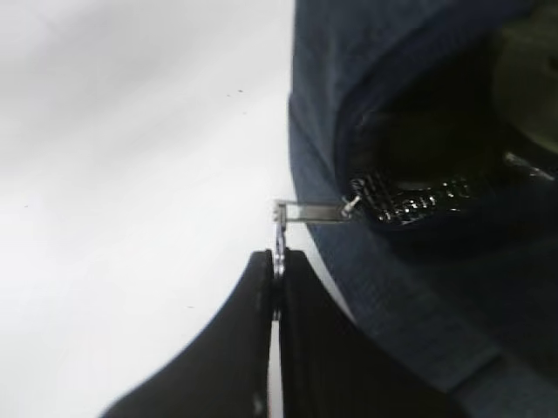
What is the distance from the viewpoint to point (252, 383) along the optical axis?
0.063m

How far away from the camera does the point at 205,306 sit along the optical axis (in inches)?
7.66

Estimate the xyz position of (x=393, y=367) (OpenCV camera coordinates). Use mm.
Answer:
(18, 28, 68)

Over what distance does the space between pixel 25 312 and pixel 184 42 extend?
181 millimetres

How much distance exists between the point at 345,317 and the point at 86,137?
8.36 inches

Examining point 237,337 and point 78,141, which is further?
point 78,141

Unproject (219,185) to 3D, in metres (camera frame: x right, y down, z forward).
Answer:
(-0.033, -0.004, 0.226)

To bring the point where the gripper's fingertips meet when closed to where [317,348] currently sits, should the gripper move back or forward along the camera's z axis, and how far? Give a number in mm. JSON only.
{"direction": "back", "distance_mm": 47}

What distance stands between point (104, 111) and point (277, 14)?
127mm

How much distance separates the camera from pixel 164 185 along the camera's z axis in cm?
22.8

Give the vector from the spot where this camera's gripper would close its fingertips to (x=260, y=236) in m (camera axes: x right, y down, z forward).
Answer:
(-0.009, -0.004, 0.088)

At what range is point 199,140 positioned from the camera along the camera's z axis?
0.240 m

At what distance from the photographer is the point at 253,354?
0.072 meters

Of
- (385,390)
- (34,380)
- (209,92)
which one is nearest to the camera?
(385,390)

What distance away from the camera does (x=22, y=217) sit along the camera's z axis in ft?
0.738

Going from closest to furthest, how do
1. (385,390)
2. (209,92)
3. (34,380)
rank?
(385,390), (34,380), (209,92)

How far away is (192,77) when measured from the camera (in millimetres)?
263

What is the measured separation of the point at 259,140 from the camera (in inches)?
9.33

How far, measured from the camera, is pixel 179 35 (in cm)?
28.1

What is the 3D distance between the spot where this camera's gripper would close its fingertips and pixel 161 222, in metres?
0.114

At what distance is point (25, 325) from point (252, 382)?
6.92 inches

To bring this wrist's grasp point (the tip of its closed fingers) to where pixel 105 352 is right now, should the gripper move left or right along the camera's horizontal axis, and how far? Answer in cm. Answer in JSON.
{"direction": "left", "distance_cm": 7.5}

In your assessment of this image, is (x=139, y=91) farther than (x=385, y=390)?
Yes

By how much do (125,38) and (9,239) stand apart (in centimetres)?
14.5

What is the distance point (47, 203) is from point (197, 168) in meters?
0.081

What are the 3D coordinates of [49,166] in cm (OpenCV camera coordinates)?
(-12.9, -1.5, 23.9)

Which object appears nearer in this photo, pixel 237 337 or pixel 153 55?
pixel 237 337
